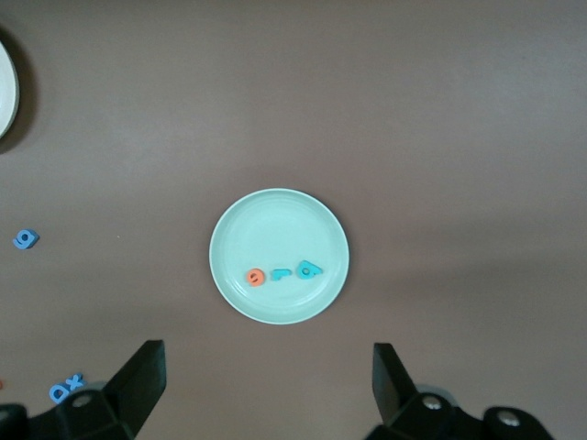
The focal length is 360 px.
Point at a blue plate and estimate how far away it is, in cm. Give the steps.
Pixel: (278, 233)
Opposite edges: (209, 256), (348, 256)
Size in pixels = 348 - 209 = 139 px
Actual size ≈ 19.8 cm
Distance = focal length * actual size / size in pixels = 360 * 19.8 / 139 = 51.3 cm
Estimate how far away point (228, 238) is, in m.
0.516
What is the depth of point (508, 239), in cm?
50.5
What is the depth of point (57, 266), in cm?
55.0
